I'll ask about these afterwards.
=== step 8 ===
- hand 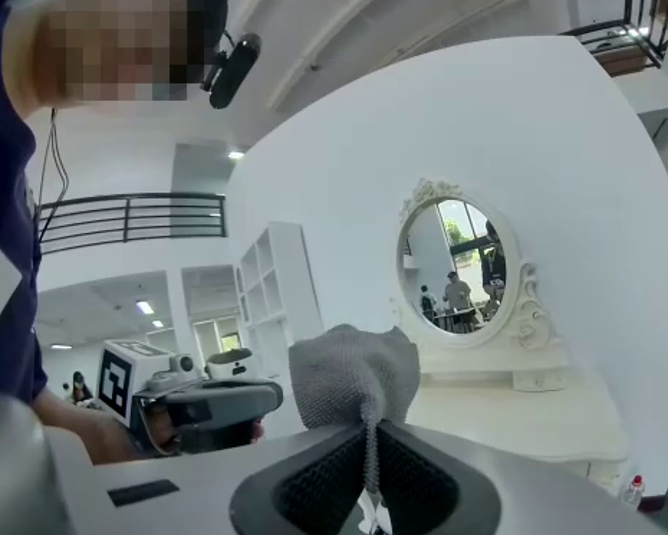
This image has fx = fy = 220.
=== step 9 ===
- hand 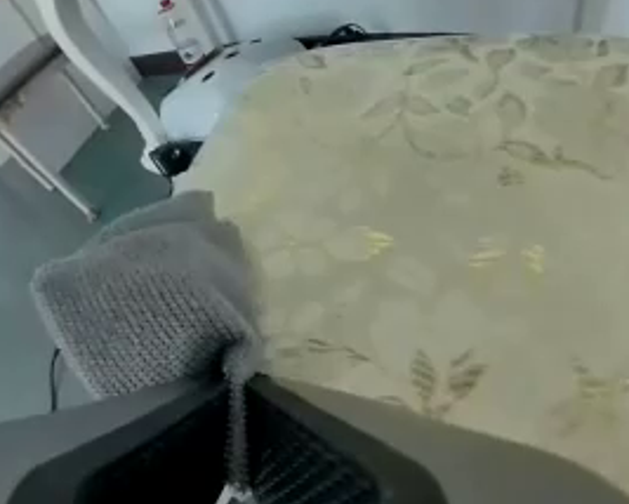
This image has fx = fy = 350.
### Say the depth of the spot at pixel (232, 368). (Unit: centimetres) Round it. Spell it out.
Eleven centimetres.

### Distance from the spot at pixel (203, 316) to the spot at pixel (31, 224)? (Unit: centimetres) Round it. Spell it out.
One hundred eighteen centimetres.

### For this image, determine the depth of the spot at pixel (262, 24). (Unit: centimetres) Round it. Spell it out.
Eighty-three centimetres.

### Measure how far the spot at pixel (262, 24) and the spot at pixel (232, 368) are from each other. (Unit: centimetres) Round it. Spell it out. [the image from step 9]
Ninety-eight centimetres.

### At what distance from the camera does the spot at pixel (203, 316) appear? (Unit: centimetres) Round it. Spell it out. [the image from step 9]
Eleven centimetres.

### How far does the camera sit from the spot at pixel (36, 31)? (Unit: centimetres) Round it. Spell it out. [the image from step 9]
Seventy-three centimetres.

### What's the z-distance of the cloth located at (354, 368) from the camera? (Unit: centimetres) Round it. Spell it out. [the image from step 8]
Eleven centimetres.

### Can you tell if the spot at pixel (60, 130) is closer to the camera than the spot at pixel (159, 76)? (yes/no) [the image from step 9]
Yes.

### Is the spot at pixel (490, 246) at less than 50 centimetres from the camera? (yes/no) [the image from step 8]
No.

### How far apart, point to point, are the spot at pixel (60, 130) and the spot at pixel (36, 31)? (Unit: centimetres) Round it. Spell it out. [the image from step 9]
Thirty-four centimetres.

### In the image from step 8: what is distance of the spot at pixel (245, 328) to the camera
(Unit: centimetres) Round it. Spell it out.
One hundred eighty-seven centimetres.

